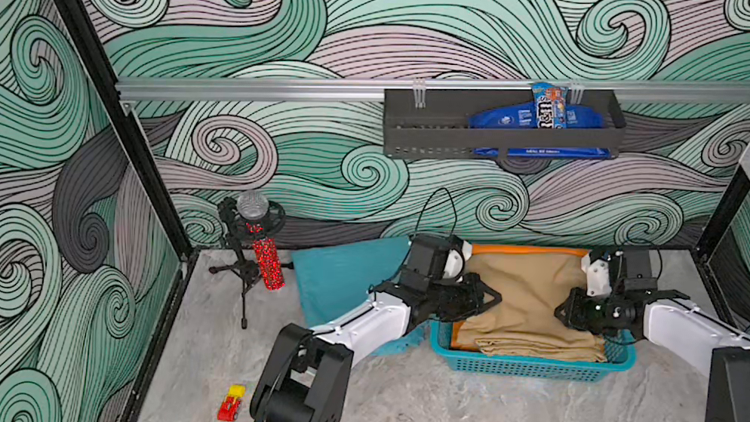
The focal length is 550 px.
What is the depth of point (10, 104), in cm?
75.6
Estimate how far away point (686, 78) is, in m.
0.971
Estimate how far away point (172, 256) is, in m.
1.242
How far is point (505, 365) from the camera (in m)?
0.972
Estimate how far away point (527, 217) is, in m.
1.222
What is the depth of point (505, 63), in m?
0.956
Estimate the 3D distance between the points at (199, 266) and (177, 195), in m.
0.158
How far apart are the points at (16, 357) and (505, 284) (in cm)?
78.8
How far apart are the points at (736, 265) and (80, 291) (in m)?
1.266
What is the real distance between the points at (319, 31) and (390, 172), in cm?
30.7
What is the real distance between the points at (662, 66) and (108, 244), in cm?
103.5
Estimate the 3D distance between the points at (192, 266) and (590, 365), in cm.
86.5
